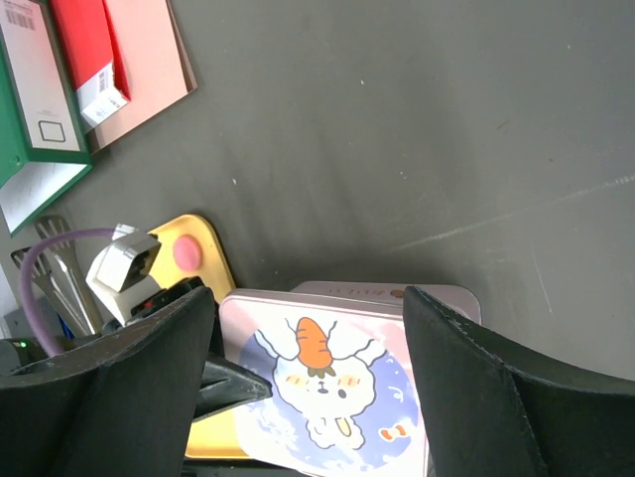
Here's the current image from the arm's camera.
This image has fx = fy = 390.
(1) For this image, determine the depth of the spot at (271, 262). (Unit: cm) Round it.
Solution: 41
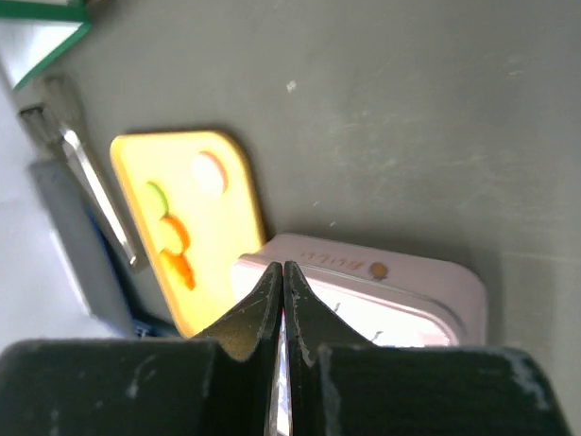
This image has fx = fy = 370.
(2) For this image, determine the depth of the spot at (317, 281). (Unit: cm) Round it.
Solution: 24
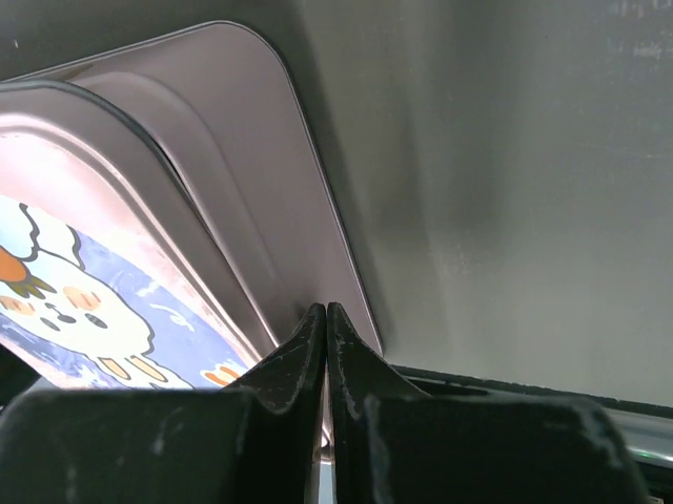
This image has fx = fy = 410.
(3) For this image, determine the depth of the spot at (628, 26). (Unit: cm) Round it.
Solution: 9
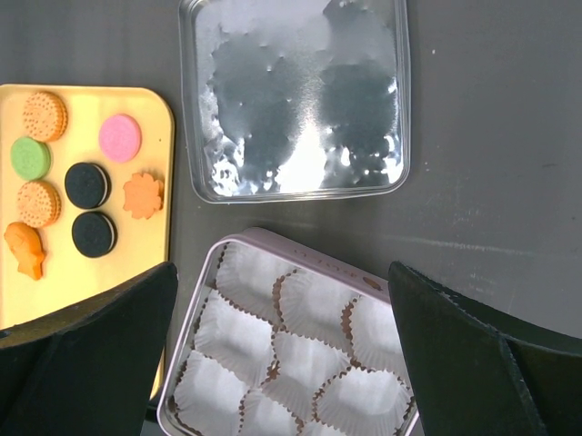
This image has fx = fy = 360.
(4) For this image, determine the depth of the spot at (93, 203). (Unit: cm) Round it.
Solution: 34
